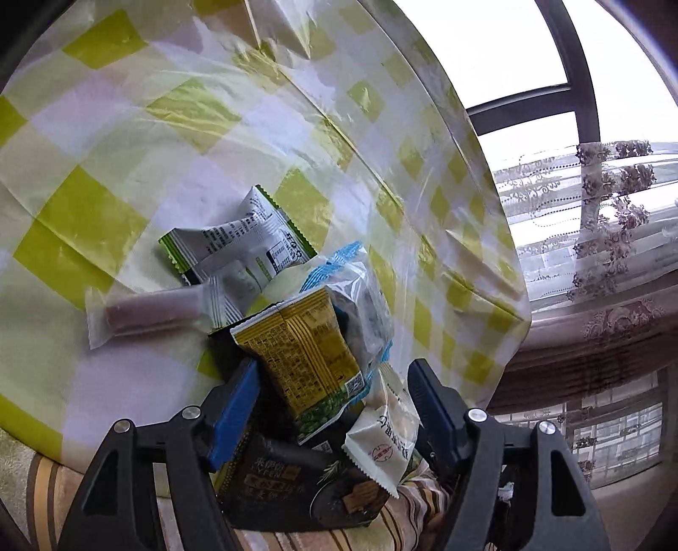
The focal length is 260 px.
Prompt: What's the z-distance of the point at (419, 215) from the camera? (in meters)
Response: 0.370 m

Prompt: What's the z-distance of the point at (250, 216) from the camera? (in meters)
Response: 0.131 m

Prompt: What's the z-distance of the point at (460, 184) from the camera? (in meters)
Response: 0.448 m

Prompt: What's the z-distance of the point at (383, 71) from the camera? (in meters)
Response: 0.280 m

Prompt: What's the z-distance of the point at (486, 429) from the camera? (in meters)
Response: 0.064 m

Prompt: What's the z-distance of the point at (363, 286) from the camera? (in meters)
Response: 0.163 m

